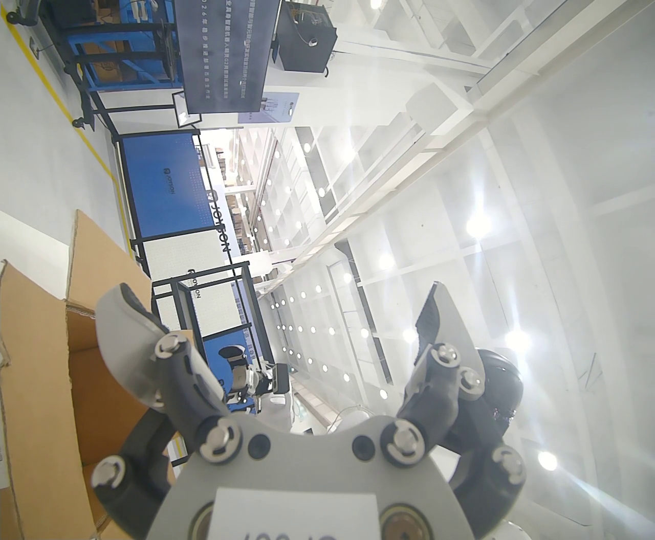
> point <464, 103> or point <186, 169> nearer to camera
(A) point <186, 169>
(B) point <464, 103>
B
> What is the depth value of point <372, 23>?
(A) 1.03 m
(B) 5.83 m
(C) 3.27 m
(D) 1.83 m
C
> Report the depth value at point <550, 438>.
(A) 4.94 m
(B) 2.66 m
B
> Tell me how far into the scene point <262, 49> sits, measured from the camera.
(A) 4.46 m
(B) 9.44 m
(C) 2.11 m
C
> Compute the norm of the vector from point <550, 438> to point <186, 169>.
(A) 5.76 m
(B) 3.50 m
A
